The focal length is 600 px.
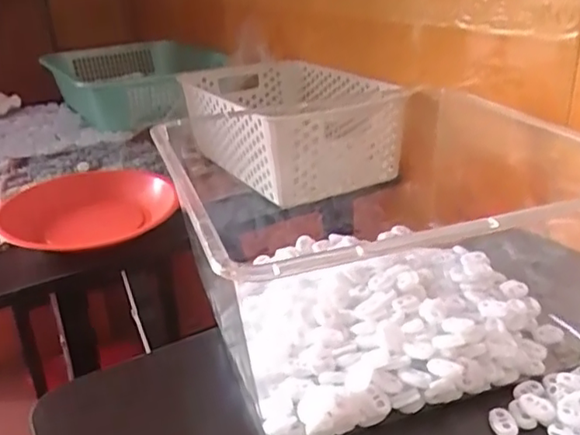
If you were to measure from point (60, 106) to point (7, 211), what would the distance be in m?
0.518

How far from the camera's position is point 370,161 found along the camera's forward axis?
72.9 centimetres

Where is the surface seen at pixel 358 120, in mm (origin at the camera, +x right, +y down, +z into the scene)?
(78, -111, 679)

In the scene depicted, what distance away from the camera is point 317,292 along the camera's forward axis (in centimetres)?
46.6

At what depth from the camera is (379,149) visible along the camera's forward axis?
2.367ft

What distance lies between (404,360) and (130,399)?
0.201 m

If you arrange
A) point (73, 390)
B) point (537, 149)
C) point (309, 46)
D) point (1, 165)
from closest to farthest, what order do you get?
point (73, 390) < point (537, 149) < point (1, 165) < point (309, 46)

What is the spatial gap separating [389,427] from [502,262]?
0.227m

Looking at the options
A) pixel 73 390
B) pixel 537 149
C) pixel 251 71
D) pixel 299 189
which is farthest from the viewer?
pixel 251 71

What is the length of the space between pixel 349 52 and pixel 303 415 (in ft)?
2.845

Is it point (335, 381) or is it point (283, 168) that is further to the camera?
point (283, 168)

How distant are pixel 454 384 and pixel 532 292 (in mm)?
151

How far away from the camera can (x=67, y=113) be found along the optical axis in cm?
108.1

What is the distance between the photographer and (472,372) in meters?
0.396

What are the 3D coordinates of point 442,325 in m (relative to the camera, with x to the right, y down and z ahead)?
(0.110, 0.078, 0.432)

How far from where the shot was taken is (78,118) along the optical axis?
106.6 centimetres

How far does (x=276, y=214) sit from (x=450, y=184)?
210 mm

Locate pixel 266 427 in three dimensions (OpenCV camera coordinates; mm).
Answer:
(-15, 131, 373)

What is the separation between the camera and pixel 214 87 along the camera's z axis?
904 millimetres

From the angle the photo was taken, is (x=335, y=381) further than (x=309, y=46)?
No

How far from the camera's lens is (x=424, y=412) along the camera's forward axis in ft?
1.278

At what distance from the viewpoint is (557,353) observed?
0.430 metres

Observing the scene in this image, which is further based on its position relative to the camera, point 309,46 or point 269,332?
point 309,46
